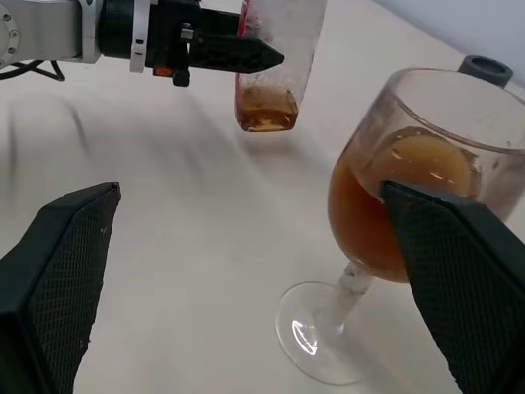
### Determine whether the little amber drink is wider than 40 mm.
Yes.

